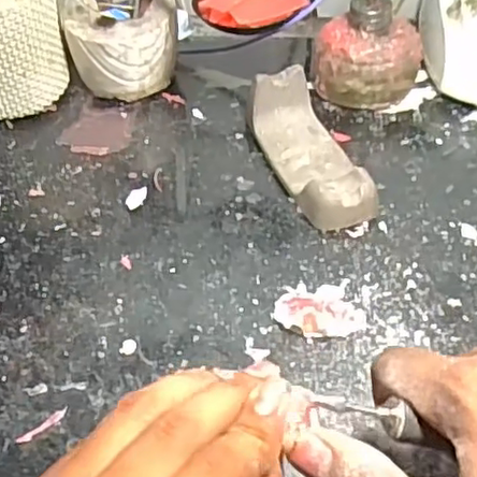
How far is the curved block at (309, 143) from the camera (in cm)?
45.5
